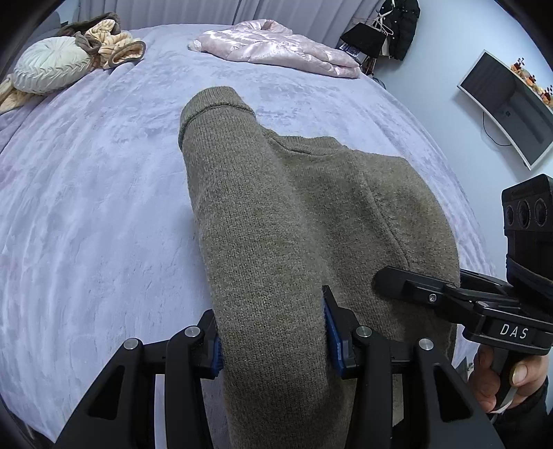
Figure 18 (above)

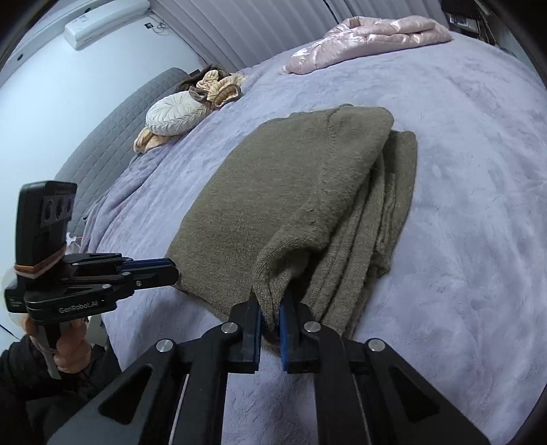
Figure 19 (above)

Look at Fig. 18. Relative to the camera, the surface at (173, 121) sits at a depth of 28.0 cm.
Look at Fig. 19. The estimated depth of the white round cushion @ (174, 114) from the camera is 76.7 cm.
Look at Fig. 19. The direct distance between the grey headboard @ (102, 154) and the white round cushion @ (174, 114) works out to 69.2 cm.
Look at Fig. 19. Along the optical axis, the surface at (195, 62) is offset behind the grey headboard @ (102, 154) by 62.9 cm.
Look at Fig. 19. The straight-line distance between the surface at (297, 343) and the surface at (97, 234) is 98.8 cm.
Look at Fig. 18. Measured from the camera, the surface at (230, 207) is 9.1 cm away.
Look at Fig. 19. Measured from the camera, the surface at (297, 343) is 7.1 cm away.
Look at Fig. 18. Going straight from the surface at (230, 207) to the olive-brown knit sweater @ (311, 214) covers 6.1 cm.
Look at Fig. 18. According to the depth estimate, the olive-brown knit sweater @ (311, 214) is 13.5 cm from the camera.
